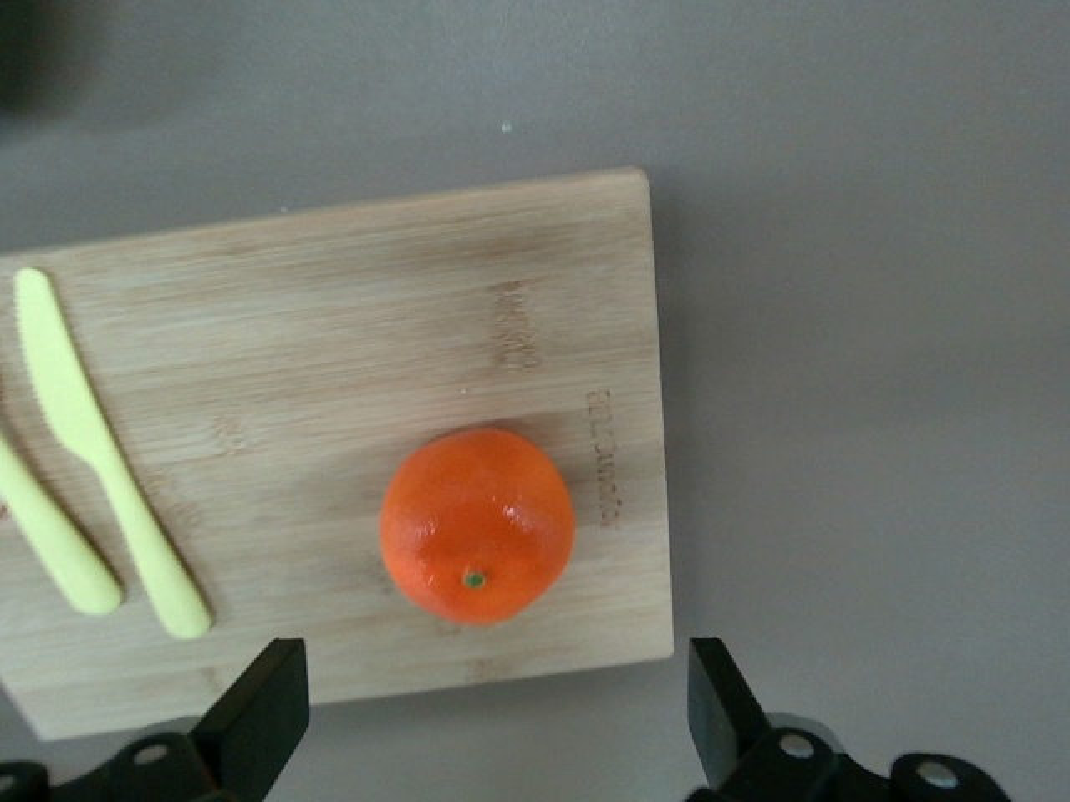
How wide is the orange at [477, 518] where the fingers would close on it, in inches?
Around 2.9in, I'd say.
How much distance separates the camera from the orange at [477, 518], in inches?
Around 9.0in.
